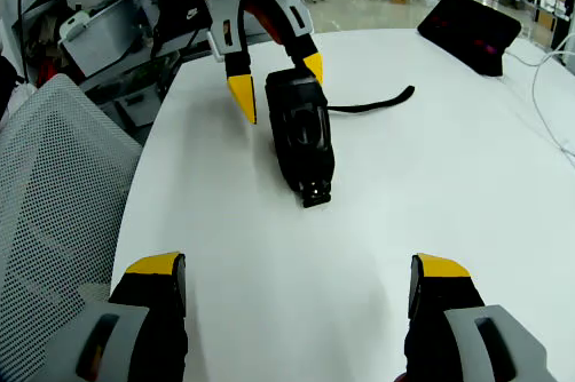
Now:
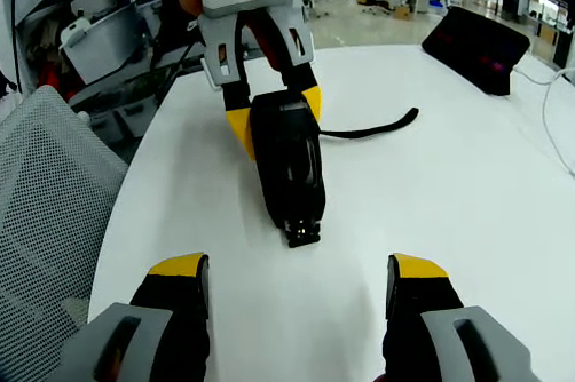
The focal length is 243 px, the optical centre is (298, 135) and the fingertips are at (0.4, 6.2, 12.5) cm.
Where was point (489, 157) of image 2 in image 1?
[482, 131]
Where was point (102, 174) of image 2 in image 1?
[117, 155]
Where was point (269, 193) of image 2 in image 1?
[283, 158]
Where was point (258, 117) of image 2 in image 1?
[273, 90]
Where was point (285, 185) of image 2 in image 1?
[298, 150]
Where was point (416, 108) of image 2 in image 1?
[412, 86]
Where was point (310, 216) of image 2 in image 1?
[322, 178]
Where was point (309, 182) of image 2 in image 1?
[320, 147]
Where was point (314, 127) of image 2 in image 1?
[323, 98]
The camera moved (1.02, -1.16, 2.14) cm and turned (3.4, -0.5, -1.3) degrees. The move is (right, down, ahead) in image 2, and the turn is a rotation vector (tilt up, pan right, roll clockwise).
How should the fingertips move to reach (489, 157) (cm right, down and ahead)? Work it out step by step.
Same point in image 1: (482, 131)
Lens distortion: too large to triangulate
Depth by eye: about 21.6 cm
Right of the camera: about 22.0 cm
Down from the camera: about 2.5 cm
Offset = (right, down, depth) - fingertips = (22.0, 2.5, 21.6) - (0.4, 6.2, 12.5) = (21.6, -3.7, 9.1) cm
Would closing now pinch that exact spot? no
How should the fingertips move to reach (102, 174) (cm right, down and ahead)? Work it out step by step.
Same point in image 1: (117, 155)
Lens distortion: too large to triangulate
Depth by eye: about 22.1 cm
Right of the camera: about -23.9 cm
Down from the camera: about 4.8 cm
Offset = (right, down, depth) - fingertips = (-23.9, 4.8, 22.1) - (0.4, 6.2, 12.5) = (-24.3, -1.4, 9.6) cm
Would closing now pinch that exact spot? no
